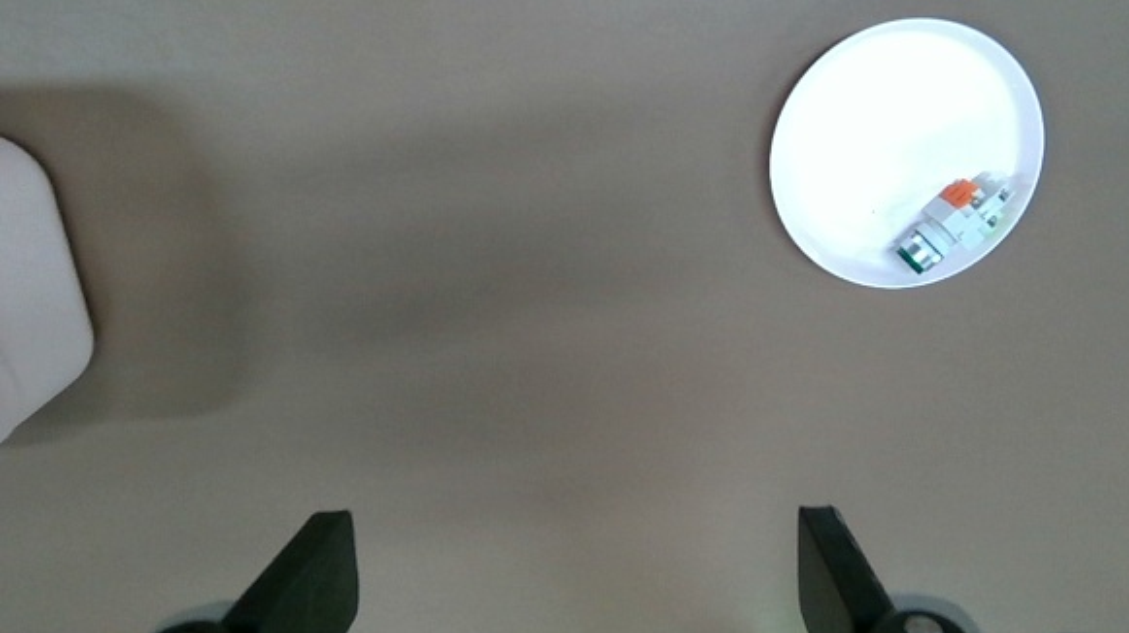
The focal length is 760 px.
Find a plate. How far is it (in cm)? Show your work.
Position in the image: (918, 105)
Opposite edges: (770, 154), (1042, 154)
Apparent size = 1042 - 770 = 272 px
True size: about 18.7 cm
Distance from the camera = focal length * true size / apparent size = 760 * 18.7 / 272 = 52.2 cm
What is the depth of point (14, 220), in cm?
48.5
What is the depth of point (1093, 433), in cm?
58.7
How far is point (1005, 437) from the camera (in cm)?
58.9
